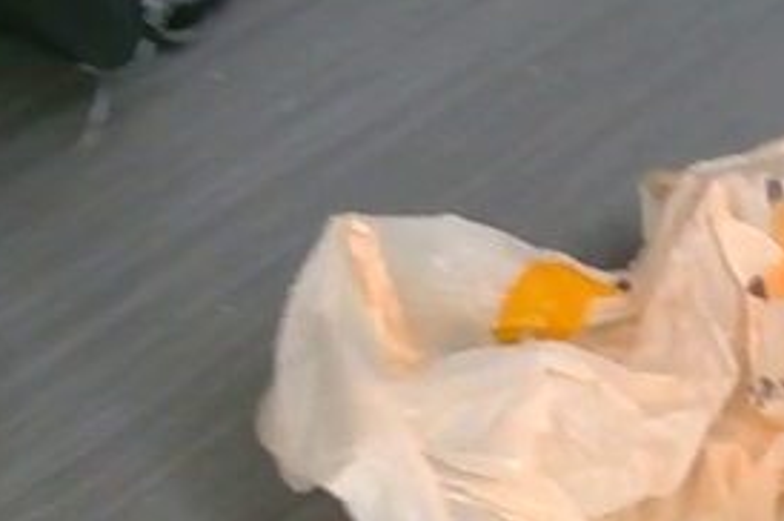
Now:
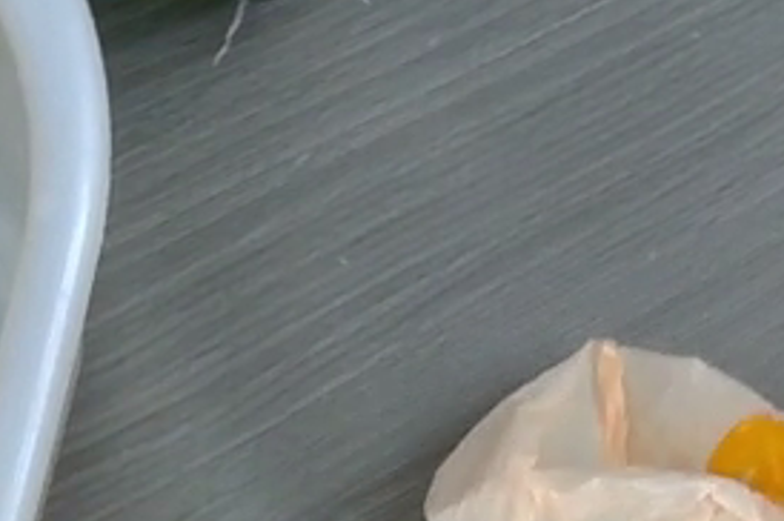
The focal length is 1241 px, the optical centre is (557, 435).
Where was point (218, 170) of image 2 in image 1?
[97, 241]
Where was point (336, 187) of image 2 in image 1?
[212, 243]
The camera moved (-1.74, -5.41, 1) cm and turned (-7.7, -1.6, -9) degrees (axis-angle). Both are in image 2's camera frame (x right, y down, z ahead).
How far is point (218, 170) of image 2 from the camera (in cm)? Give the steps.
In image 1: (97, 241)
Lens distortion: small
Without the rotation = (97, 241) rotated by (7.7, 1.6, 9) degrees = (171, -1)
Parallax in y = -1 - 170 = -171 px
Pixels from centre = -1 - 435 = -436 px
Depth = (focal length · move down - pixels from centre · move ahead) / parallax = (1241 · (-5.41) - (-436) · 1) / (-171) = (-6713.81 - (-436)) / (-171) = -6277.81 / (-171) = 36.7 cm
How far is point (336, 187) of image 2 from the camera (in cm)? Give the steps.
In image 1: (212, 243)
Lens distortion: small
Without the rotation = (212, 243) rotated by (7.7, 1.6, 9) degrees = (286, 19)
Parallax in y = 19 - 187 = -168 px
Pixels from centre = 19 - 435 = -416 px
Depth = (focal length · move down - pixels from centre · move ahead) / parallax = (1241 · (-5.41) - (-416) · 1) / (-168) = (-6713.81 - (-416)) / (-168) = -6297.81 / (-168) = 37.5 cm
